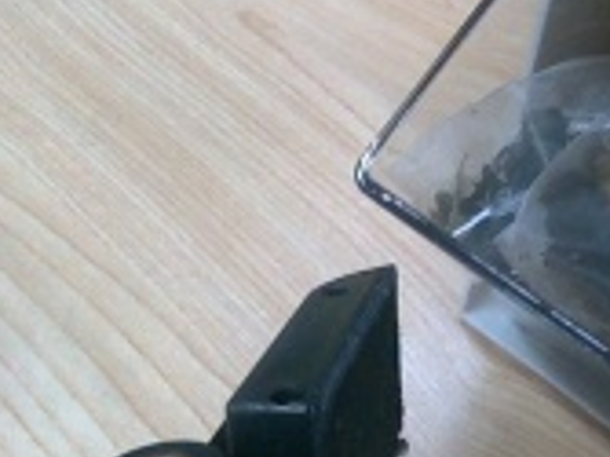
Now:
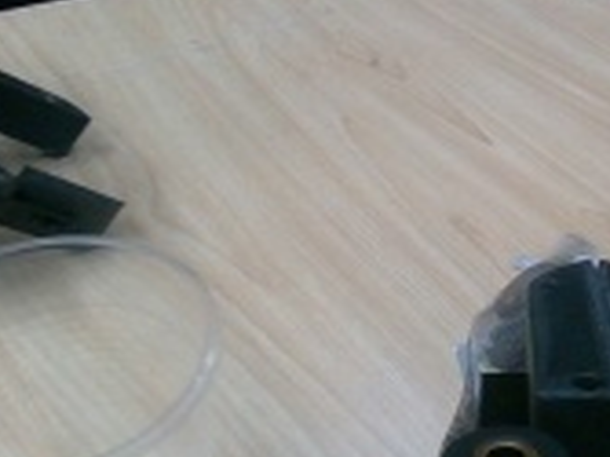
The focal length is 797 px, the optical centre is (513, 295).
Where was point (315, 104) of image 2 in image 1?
out of view
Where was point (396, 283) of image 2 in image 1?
[156, 94]
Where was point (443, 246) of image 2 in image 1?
[223, 46]
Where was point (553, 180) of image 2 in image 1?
out of view
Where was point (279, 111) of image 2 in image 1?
out of view
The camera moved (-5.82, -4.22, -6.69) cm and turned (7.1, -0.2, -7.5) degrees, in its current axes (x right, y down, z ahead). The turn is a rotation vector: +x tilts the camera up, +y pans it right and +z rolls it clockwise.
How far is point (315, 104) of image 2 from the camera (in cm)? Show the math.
In image 1: out of view, so can't triangulate
Estimated depth ≈ 41.1 cm
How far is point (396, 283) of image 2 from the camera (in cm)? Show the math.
In image 1: (156, 94)
Lens distortion: small
With the camera's turn undone = (156, 94) rotated by (-7.1, 0.2, 7.5) degrees = (191, 153)
Parallax in x = 191 − 396 = -205 px
Pixels from centre = 191 − 513 = -322 px
Depth = (focal length × move right − pixels from centre × move ahead) ÷ parallax = (797 × (-5.82) − (-322) × (-6.69)) ÷ (-205) = (-4638.54 − 2154.18) ÷ (-205) = -6792.72 ÷ (-205) = 33.1 cm
